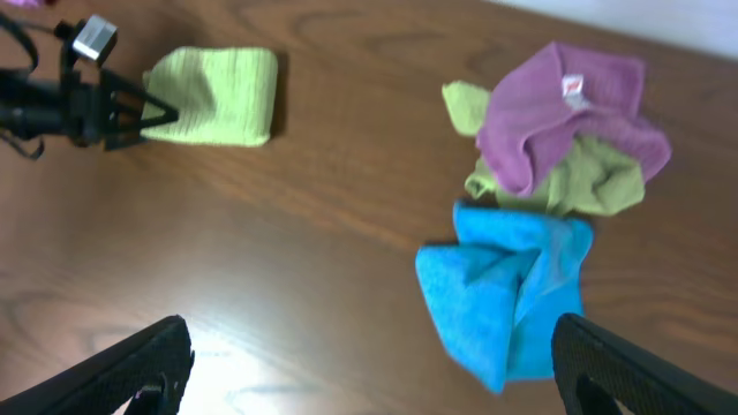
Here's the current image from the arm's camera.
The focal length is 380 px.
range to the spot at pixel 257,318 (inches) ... 17.6
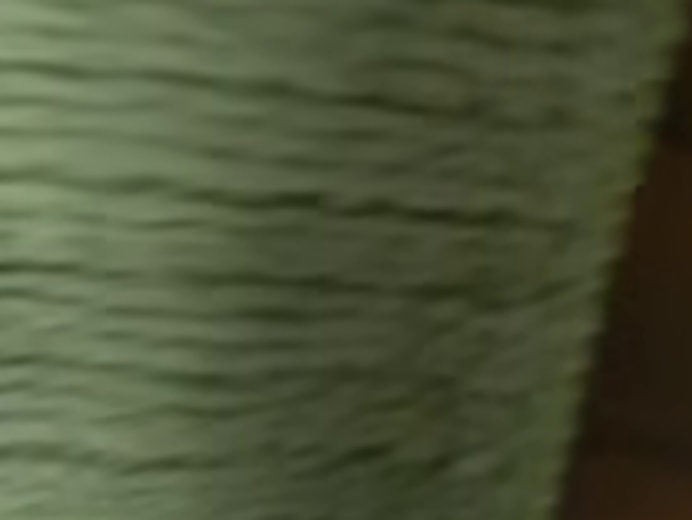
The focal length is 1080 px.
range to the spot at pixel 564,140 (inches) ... 3.3
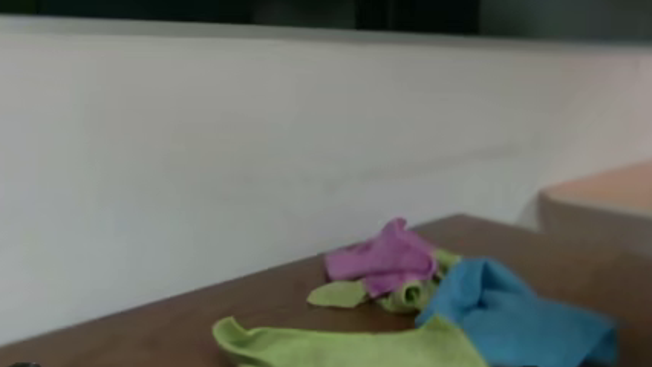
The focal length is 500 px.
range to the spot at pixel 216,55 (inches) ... 28.2
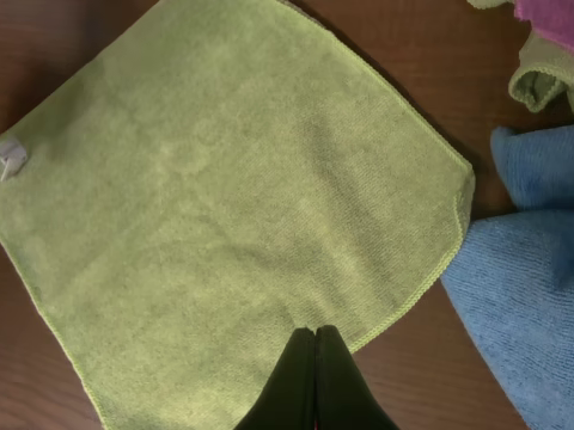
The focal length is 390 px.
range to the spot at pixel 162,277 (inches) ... 11.3
